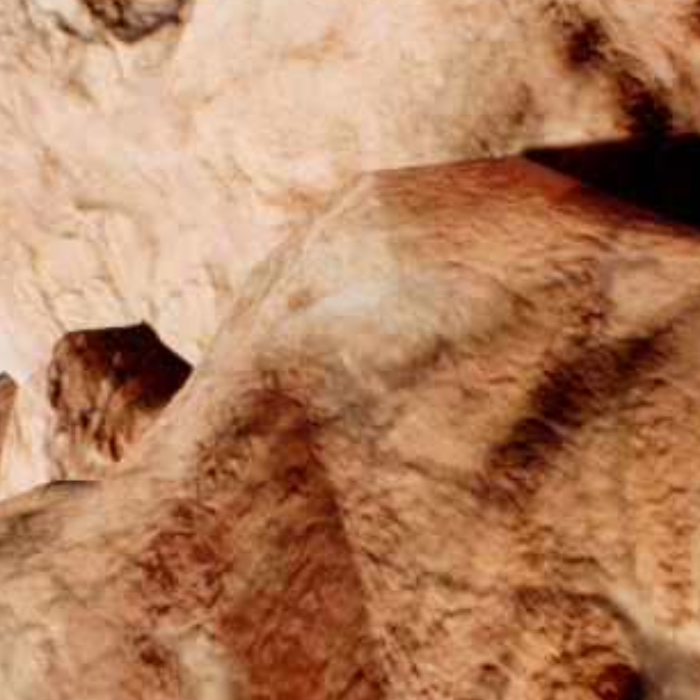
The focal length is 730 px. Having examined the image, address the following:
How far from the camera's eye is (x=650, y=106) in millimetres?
6219

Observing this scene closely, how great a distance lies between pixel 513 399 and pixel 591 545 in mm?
1114

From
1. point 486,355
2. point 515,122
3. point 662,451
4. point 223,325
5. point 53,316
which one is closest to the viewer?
point 662,451

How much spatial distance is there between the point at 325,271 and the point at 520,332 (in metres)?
1.47

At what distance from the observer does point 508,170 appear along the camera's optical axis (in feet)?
18.8

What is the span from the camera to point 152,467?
5.76 meters

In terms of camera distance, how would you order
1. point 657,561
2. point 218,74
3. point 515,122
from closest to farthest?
point 657,561 < point 515,122 < point 218,74

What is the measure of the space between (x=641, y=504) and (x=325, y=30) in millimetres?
6437

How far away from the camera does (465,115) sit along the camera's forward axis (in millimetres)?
7000

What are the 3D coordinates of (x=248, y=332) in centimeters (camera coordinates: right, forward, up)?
(-79, 574, 9)

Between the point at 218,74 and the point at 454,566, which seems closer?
the point at 454,566

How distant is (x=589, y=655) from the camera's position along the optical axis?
4.25 m

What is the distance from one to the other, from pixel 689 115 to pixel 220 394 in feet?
14.0

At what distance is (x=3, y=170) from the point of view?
12263 mm

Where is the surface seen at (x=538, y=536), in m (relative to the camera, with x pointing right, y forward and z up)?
(1.24, 4.72, -1.24)

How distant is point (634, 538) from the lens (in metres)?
4.50

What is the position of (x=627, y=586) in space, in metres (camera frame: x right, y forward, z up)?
(1.71, 4.38, -1.47)

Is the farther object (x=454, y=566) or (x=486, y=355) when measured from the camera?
(x=486, y=355)

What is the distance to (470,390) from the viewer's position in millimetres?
5163

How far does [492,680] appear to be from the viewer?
14.3 ft

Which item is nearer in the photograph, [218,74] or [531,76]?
[531,76]

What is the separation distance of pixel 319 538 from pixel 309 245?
2.23 meters

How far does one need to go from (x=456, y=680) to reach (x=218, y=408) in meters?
2.63
